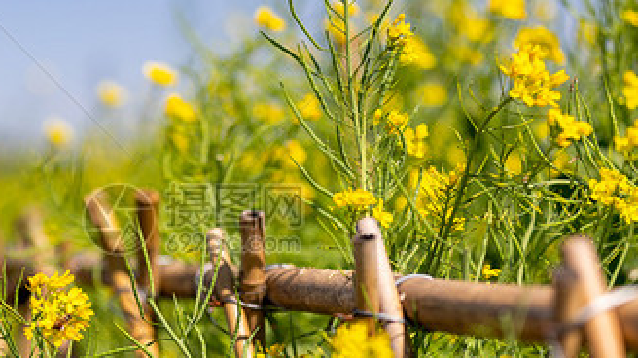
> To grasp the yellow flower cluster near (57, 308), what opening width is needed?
Around 2.2 in across.
